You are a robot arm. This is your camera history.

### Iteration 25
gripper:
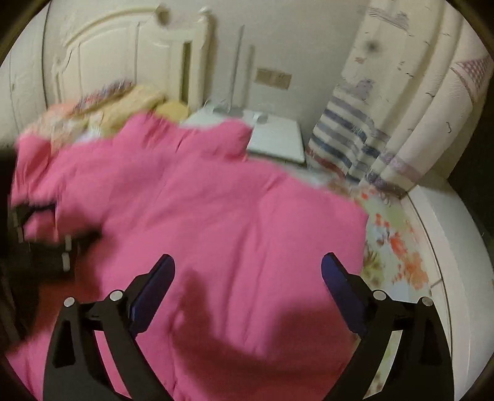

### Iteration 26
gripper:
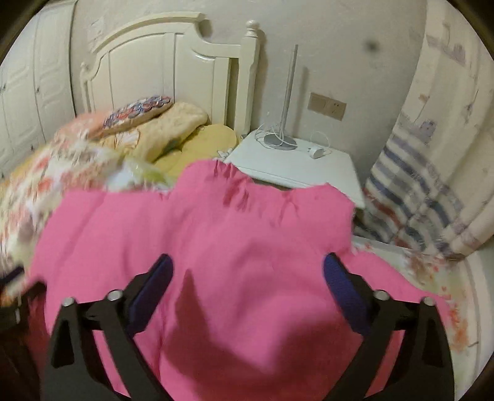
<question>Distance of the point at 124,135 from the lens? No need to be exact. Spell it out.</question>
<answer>sixty-four centimetres</answer>
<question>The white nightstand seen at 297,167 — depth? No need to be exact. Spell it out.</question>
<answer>sixty-nine centimetres</answer>
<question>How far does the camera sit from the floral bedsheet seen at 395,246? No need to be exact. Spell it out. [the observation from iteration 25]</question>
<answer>twenty-five centimetres</answer>
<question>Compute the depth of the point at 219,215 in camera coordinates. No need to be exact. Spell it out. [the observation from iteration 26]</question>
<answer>twenty-one centimetres</answer>
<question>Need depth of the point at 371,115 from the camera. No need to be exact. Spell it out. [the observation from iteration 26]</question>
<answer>sixty-nine centimetres</answer>
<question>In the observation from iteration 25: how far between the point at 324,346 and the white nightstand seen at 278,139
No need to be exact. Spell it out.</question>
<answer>seventy-three centimetres</answer>
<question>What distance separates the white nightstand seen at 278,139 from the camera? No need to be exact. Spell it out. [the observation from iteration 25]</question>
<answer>seventy-four centimetres</answer>
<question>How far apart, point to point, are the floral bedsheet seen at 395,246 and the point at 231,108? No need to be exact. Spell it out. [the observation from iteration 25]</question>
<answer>ninety-one centimetres</answer>
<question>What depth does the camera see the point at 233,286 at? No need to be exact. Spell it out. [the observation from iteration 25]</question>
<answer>fourteen centimetres</answer>
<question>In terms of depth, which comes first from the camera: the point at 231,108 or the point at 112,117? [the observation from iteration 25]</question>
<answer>the point at 112,117</answer>
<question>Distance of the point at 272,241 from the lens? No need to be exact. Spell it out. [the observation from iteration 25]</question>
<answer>seventeen centimetres</answer>
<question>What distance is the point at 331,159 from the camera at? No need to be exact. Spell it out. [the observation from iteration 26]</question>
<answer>seventy-seven centimetres</answer>
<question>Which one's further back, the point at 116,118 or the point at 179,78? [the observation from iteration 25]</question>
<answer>the point at 179,78</answer>
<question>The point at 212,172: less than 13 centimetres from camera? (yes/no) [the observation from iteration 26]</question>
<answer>no</answer>
